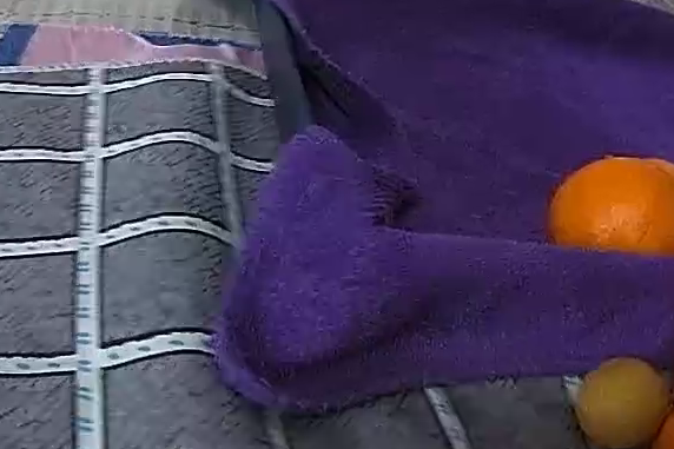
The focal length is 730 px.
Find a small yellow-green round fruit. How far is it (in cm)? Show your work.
Location: (623, 403)
Edges: (599, 447), (643, 361)
Size in the image = √((643 − 599)² + (447 − 361)²) = 97 px
True size ≈ 2.4 cm
Distance from the camera = focal length × true size / size in the image = 730 × 2.4 / 97 = 18.1 cm
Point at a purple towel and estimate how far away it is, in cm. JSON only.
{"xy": [401, 259], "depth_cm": 15.1}
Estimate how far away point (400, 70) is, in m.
0.283
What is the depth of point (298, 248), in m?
0.156
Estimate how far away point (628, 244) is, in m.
0.184
